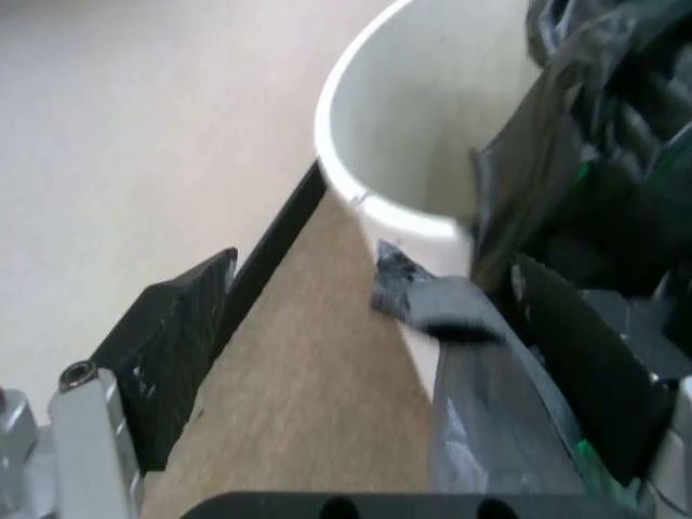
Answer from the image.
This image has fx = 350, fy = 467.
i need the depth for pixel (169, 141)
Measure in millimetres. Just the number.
437
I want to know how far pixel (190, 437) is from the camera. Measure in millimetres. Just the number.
492
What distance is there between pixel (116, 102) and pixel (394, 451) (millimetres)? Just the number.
425
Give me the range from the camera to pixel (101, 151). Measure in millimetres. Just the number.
382
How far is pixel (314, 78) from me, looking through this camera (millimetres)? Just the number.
609
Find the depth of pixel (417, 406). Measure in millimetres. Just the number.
409
